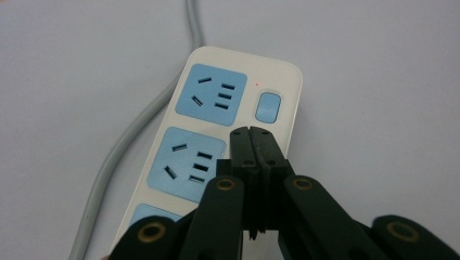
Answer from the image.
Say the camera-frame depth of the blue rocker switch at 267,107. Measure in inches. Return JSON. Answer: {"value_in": 5.1}
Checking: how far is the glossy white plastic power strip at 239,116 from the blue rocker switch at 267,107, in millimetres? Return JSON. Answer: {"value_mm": 16}
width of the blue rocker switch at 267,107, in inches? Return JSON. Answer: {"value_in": 0.5}
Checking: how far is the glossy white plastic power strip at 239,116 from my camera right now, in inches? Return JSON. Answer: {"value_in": 5.1}
